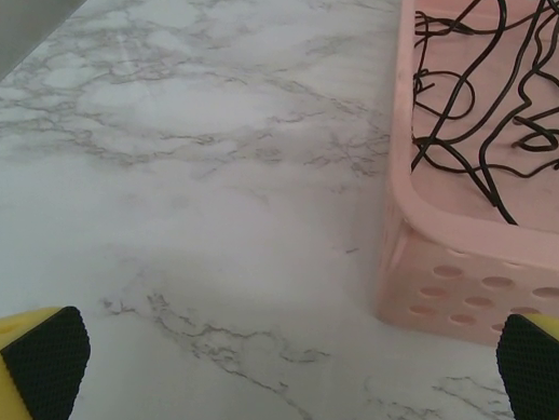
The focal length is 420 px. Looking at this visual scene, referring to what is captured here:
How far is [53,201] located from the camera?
0.21 meters

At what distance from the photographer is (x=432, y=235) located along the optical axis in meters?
0.10

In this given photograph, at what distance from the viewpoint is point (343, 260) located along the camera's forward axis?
0.629 ft

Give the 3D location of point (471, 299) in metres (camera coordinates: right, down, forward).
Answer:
(0.061, 0.029, 0.133)

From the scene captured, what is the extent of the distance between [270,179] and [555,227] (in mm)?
140

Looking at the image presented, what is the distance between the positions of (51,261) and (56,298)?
0.02 meters

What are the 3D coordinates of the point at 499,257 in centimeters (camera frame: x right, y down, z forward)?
(5.2, 1.1, 9.9)

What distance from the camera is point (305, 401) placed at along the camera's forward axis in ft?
0.51

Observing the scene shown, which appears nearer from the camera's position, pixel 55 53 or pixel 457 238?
pixel 457 238

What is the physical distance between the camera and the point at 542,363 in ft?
0.26

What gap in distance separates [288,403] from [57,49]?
0.939ft

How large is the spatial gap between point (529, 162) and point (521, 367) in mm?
169

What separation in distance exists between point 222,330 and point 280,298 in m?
0.03

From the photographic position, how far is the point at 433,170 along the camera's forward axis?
0.22 metres

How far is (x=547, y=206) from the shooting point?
0.20 metres

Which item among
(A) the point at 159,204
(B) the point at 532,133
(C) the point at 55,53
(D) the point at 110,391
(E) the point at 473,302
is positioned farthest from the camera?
(C) the point at 55,53

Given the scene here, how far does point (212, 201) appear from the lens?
8.42 inches

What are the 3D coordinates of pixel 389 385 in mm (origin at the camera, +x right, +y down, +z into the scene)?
(42, 66, 159)

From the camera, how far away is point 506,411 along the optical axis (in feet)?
0.50

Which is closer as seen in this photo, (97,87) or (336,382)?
(336,382)

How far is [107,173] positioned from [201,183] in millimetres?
52

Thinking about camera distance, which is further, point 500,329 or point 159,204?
point 159,204

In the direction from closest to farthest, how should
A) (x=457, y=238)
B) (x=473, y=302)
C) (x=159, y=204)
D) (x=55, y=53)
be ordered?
(x=457, y=238) < (x=473, y=302) < (x=159, y=204) < (x=55, y=53)
